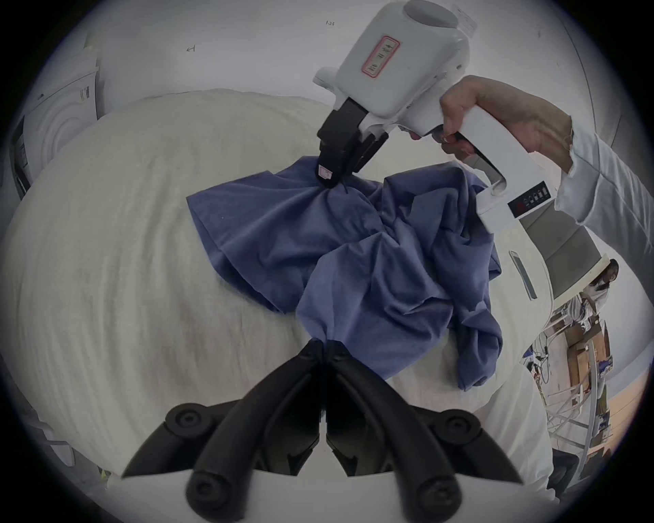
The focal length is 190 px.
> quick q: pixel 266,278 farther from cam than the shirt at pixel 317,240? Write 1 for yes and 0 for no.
0
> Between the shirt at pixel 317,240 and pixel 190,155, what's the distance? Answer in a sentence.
The real-world distance between the shirt at pixel 317,240 and pixel 190,155 is approximately 24.3 centimeters.
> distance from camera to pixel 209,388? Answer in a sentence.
In this image, the depth of pixel 209,388 is roughly 9.4 centimeters.
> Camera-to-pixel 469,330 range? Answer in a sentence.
From the look of it, pixel 469,330 is 15.7 centimeters from the camera.
